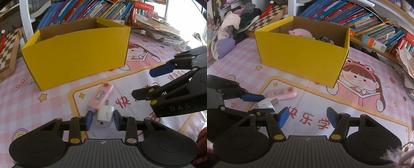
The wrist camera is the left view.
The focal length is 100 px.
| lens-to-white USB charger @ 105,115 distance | 14.6 cm. |
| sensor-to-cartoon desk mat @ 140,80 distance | 24.0 cm. |
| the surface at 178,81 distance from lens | 8.1 cm. |
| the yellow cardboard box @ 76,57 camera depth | 18.7 cm. |
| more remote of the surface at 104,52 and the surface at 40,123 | The surface at 104,52. |
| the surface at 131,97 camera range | 20.3 cm. |
